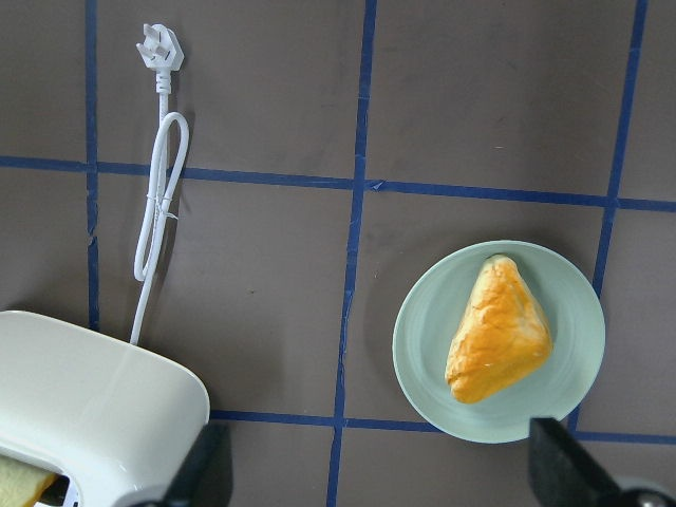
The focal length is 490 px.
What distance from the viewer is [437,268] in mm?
447

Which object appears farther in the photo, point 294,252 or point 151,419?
point 294,252

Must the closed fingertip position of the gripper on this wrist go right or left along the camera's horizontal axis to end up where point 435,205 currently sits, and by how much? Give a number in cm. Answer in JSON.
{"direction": "right", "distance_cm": 7.4}

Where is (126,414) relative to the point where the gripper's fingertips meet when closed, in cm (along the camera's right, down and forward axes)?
(-17.8, 6.6, 21.4)

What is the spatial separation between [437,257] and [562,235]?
119 mm

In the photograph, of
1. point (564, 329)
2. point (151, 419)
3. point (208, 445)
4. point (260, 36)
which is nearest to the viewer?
point (208, 445)

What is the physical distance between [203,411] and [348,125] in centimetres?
29.8

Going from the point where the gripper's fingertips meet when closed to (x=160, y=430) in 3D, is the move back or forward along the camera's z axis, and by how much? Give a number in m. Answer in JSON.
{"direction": "forward", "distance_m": 0.224}

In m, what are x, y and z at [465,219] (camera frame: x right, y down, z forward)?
(0.113, -0.029, 0.457)

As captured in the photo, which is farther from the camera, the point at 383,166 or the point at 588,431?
the point at 588,431

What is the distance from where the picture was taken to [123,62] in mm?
430

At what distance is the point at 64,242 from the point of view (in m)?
0.460

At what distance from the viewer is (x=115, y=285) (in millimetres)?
468

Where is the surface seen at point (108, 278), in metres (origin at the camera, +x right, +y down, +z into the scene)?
(-0.226, 0.027, 0.466)

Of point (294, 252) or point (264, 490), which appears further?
point (264, 490)

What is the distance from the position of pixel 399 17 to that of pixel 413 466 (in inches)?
17.07

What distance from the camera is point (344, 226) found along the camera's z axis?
45.7 cm

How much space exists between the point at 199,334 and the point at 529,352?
0.308 metres

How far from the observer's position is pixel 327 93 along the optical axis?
43.5 cm

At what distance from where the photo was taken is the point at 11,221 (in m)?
0.456

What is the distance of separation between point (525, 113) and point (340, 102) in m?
0.167

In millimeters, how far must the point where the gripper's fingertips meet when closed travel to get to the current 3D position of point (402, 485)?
397

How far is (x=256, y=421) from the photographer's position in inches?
19.41

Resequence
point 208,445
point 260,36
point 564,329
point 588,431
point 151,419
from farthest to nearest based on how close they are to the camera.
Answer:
1. point 588,431
2. point 564,329
3. point 260,36
4. point 151,419
5. point 208,445

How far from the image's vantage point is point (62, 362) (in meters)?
0.399

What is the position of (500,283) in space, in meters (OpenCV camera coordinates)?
(0.137, 0.029, 0.429)
